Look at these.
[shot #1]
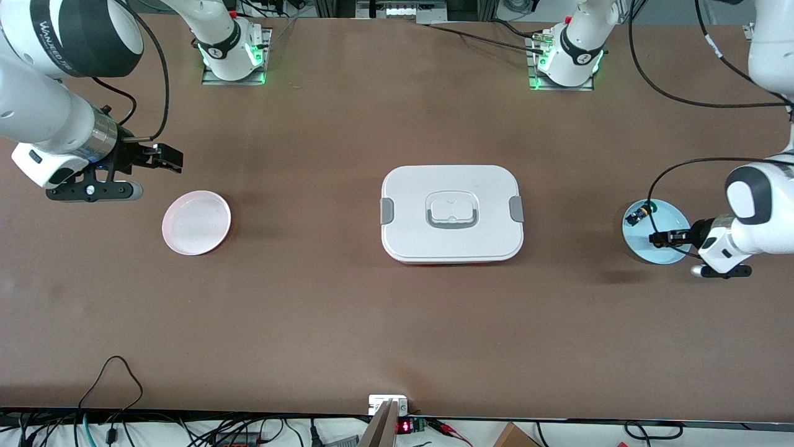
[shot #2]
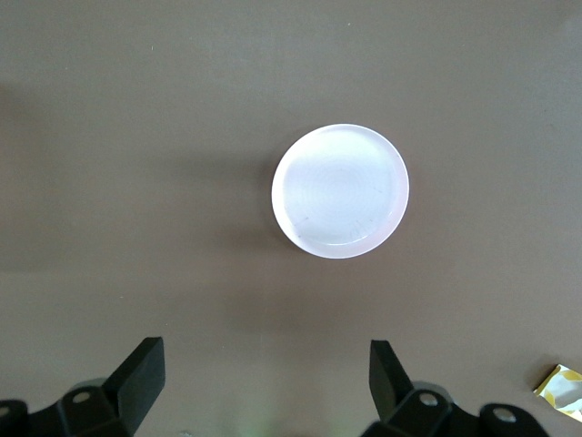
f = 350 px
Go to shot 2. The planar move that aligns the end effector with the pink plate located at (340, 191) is 3.1 in to the right and 2.4 in up.
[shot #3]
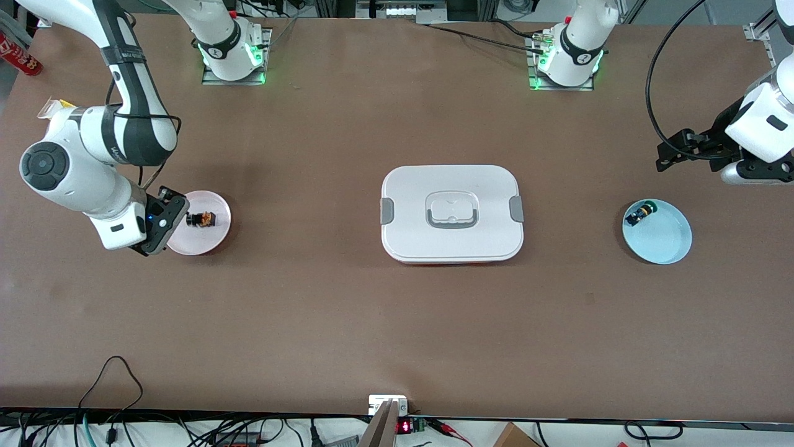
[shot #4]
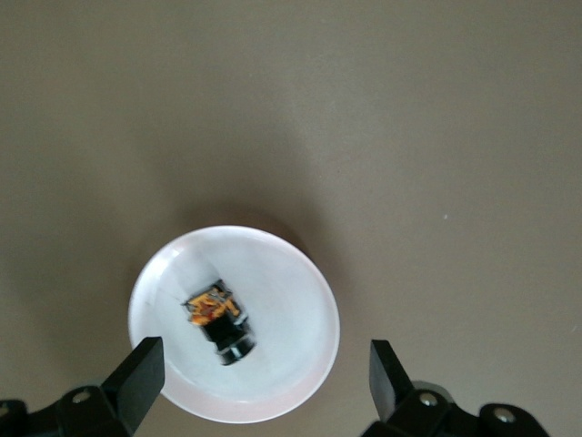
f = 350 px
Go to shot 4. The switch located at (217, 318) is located 5.4 in from the end effector's fingertips.
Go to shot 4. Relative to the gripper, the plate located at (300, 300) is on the right.
